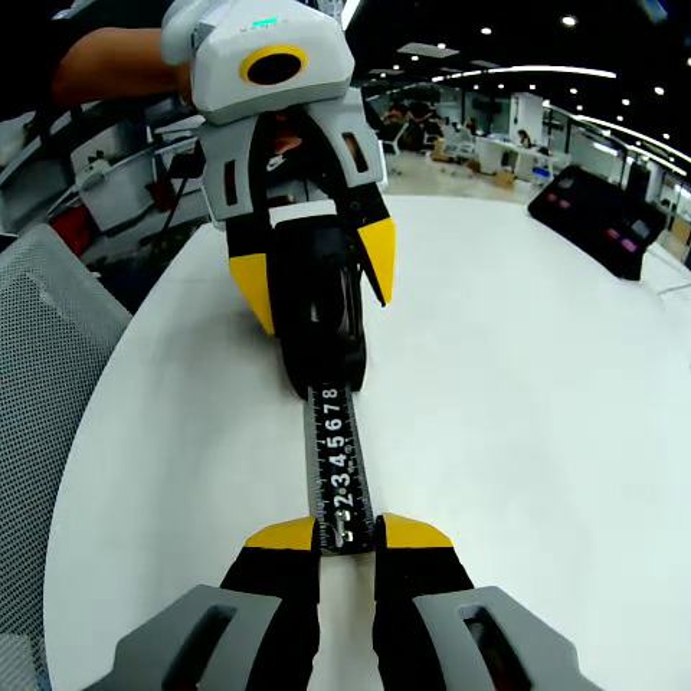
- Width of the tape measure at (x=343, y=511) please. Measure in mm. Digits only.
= 25
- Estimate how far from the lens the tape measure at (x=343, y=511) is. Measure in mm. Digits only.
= 115
